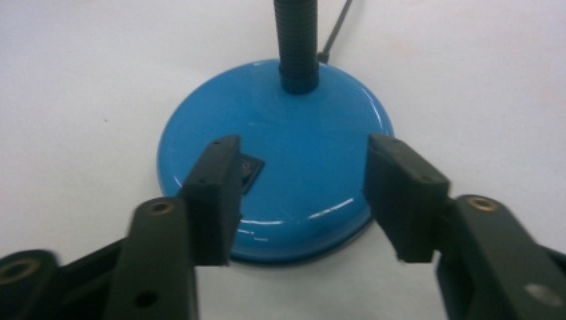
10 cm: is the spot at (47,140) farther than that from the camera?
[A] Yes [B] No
[A] Yes

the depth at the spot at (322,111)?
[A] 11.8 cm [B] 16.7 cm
[B] 16.7 cm

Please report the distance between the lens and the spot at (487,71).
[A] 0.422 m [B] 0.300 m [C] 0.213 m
[C] 0.213 m

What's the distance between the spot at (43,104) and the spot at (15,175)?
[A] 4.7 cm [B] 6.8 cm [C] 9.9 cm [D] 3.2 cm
[B] 6.8 cm

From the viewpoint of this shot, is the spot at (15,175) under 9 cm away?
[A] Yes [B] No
[B] No

